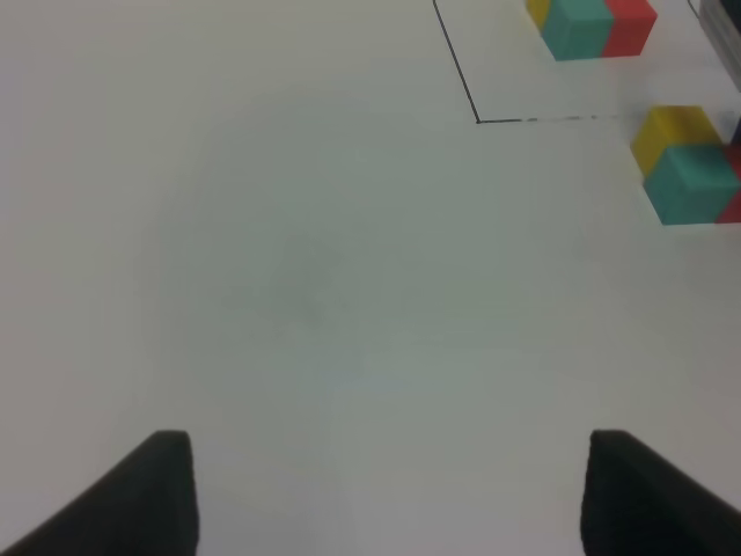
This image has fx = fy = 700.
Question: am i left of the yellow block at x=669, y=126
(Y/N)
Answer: Y

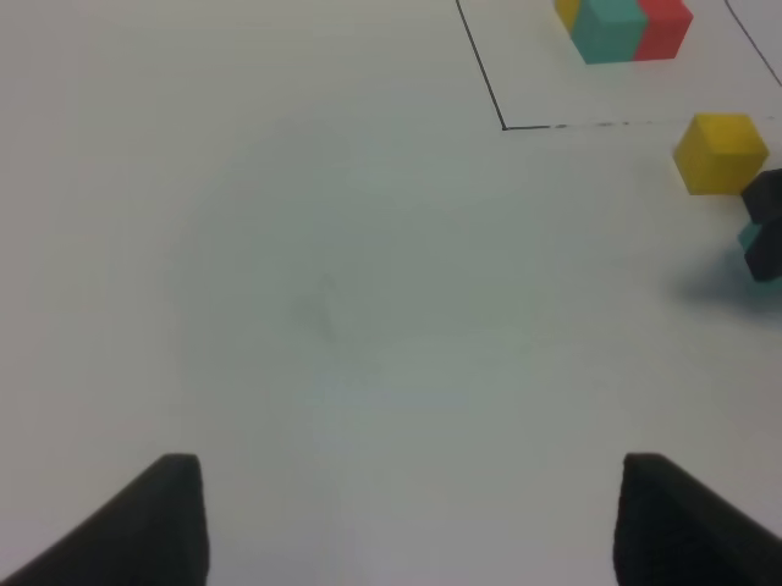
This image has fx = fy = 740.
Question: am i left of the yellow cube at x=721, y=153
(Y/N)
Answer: Y

